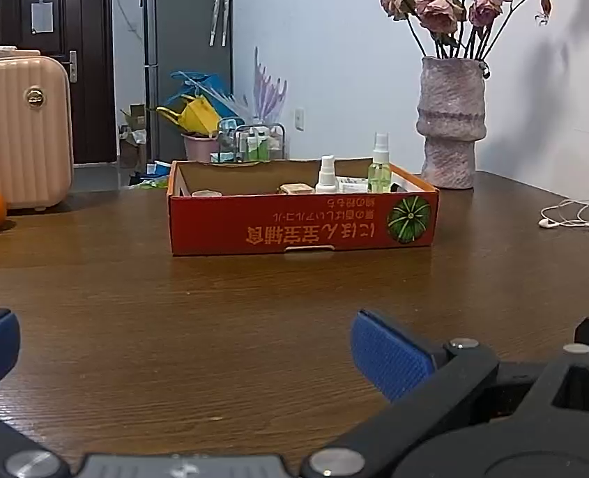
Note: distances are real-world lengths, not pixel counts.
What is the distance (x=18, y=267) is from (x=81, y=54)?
4.60 m

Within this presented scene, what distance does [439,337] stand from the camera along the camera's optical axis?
433mm

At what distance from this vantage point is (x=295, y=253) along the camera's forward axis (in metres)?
0.61

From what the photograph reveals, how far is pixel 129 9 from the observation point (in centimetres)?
443.5

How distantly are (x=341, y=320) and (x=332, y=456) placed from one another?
398 millimetres

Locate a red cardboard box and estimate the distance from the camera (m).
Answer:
[302, 225], 0.603 m

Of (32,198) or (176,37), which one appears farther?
(176,37)

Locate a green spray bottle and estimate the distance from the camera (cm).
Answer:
(380,162), 67.9 cm

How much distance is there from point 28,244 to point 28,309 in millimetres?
188

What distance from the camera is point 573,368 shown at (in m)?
0.09

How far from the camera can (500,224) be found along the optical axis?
2.451ft

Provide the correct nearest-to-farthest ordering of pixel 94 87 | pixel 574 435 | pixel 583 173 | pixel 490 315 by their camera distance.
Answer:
pixel 574 435 → pixel 490 315 → pixel 583 173 → pixel 94 87

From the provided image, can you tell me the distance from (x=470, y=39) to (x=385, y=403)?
0.76 m

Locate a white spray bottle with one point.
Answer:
[326, 174]

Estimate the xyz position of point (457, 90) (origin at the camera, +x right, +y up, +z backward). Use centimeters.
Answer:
(30.2, 25.6, -88.3)

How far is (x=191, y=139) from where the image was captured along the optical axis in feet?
10.08

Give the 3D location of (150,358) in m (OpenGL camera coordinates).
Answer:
(-0.108, -0.093, -0.383)

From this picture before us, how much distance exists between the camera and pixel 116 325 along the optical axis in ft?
1.40

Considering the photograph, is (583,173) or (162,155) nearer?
(583,173)

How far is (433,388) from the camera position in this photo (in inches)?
3.38
